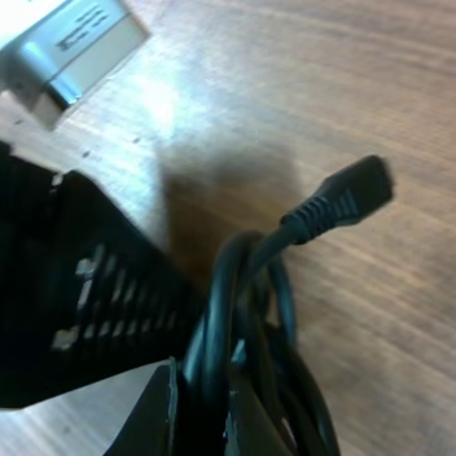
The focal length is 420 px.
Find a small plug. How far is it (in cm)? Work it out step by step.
Pixel: (354, 192)
Edge pixels: (325, 180), (353, 224)
Size in pixels = √((353 − 325)² + (224 − 180)²) = 52 px
Actual size ≈ 1.5 cm
Distance from the camera = focal length × actual size ÷ size in pixels = 420 × 1.5 ÷ 52 = 12.1 cm
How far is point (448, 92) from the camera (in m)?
0.184
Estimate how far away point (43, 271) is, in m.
0.116
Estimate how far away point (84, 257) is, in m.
0.123
